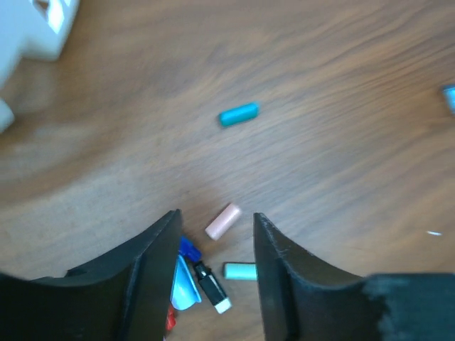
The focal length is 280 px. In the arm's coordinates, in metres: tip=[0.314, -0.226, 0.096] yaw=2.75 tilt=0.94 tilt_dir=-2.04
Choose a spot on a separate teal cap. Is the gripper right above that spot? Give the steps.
Separate teal cap: at (242, 271)
Going straight down, the gripper lands at: (210, 212)
Gap right in the image ≈ 0.025 m
Gap up in the image ≈ -0.046 m
Image right, in the arm's axes = (cos(yaw), sin(yaw)) = (cos(2.75), sin(2.75)) = (-0.924, 0.382)
Image up, in the arm's axes = (-sin(yaw), cos(yaw)) = (-0.382, -0.924)
Move = gap right * image right + gap up * image up = 0.025 * (-0.924, 0.382) + (-0.046) * (-0.382, -0.924) = (-0.006, 0.052) m
Goal = tip + move = (0.314, -0.226) + (-0.006, 0.052) = (0.308, -0.174) m
Distance to move = sqrt((-0.006)^2 + 0.052^2) = 0.052 m
Lined up (within 0.02 m)? 0.052 >= 0.02, so no
